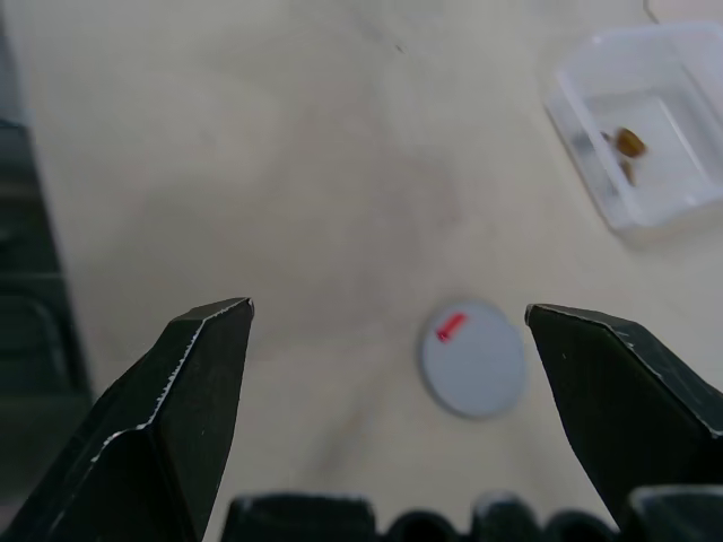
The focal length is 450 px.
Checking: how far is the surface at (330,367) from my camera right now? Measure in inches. 7.4
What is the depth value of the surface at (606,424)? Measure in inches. 2.9
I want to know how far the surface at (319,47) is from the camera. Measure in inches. 9.8
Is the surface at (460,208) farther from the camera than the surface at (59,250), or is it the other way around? surface at (460,208)
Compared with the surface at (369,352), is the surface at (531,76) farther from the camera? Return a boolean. True
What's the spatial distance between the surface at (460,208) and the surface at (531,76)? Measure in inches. 4.5
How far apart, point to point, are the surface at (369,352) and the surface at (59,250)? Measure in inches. 5.4
